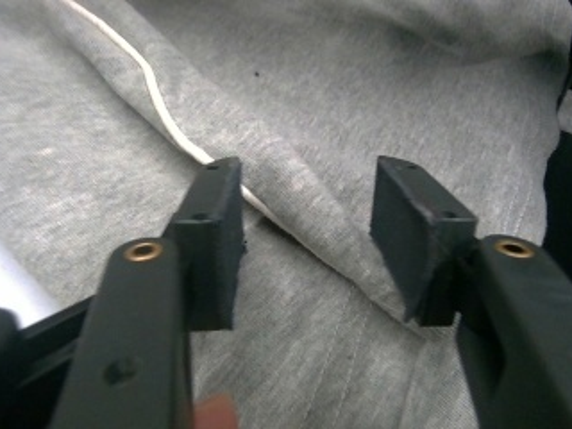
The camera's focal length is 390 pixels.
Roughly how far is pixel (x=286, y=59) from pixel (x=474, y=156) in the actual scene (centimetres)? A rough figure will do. 9
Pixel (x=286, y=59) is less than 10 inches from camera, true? Yes.
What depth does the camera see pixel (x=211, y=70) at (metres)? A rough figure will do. 0.16
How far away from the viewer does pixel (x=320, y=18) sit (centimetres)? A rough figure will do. 18
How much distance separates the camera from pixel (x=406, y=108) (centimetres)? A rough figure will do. 15
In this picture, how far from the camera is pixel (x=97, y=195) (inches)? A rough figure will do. 4
